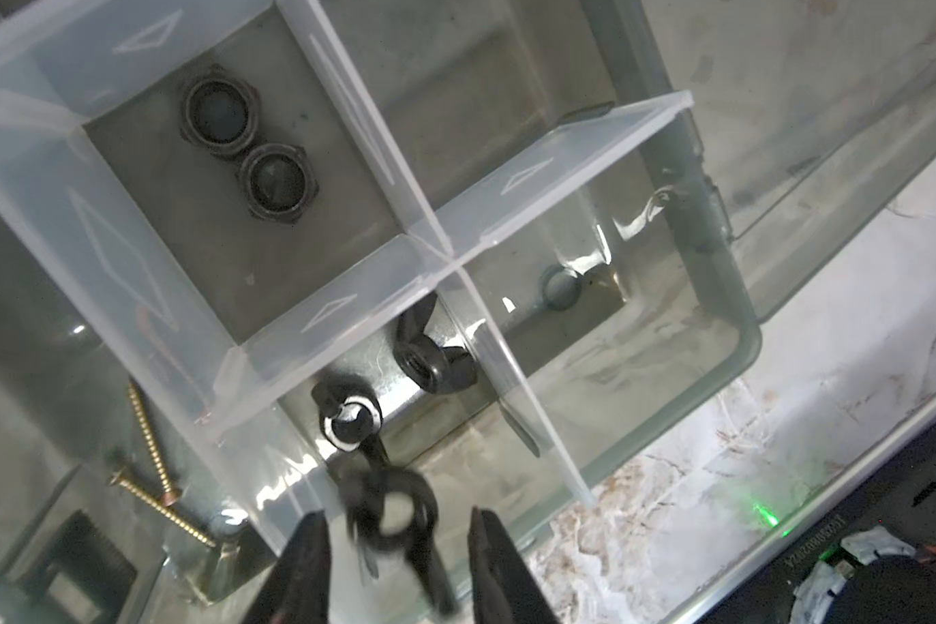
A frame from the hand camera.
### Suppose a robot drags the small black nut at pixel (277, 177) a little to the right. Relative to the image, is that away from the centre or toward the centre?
Toward the centre

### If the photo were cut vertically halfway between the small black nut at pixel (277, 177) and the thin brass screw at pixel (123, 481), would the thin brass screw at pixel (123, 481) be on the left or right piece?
Left

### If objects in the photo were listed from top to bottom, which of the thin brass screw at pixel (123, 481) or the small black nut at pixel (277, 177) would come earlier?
The small black nut

